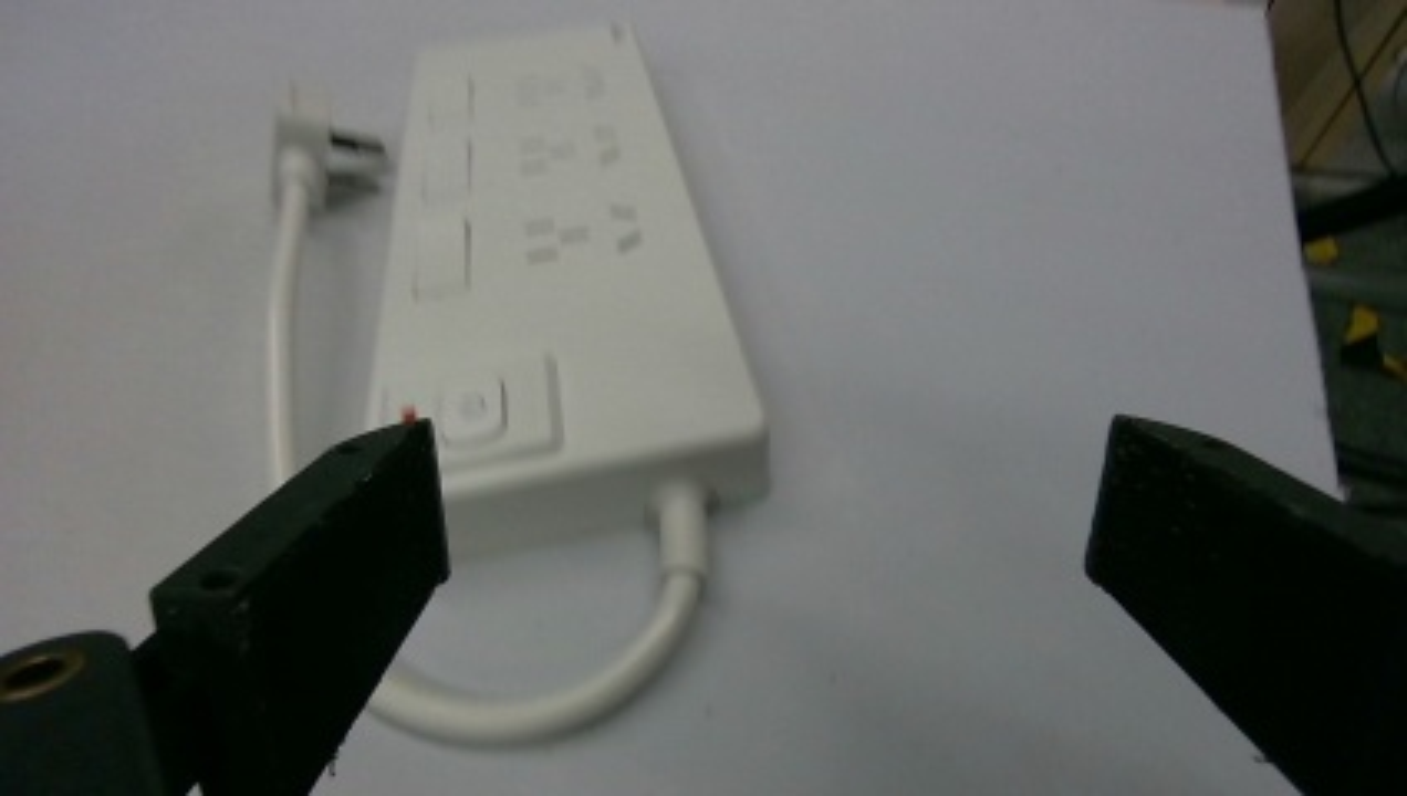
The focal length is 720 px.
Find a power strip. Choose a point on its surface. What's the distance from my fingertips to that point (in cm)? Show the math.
Where the fingertips would meet: at (759, 439), depth: about 11.2 cm
Power strip: at (559, 346), depth: about 16.9 cm
Forward = object depth - fingertip depth = 16.9 - 11.2 = 5.7 cm
Right of the fingertips: about -4.2 cm
Down from the fingertips: about -1.8 cm
Straight-line distance = sqrt(forward^2 + right^2 + down^2) = sqrt(5.7^2 + (-4.2)^2 + (-1.8)^2) = 7.3 cm
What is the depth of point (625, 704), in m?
0.140
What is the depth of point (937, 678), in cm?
14.1
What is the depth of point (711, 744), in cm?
13.5
